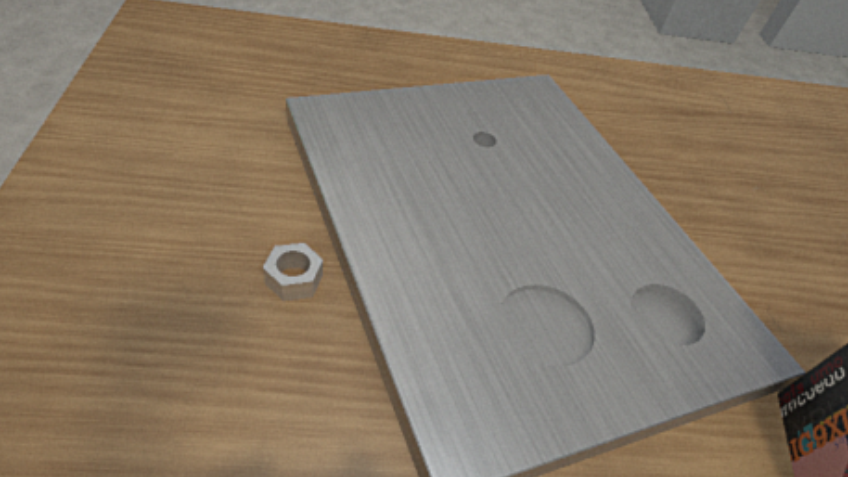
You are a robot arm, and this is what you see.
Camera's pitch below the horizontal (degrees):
46
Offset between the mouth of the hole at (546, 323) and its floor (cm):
0.3
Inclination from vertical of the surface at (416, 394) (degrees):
90
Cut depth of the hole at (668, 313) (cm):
0.5
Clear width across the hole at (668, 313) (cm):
2.9
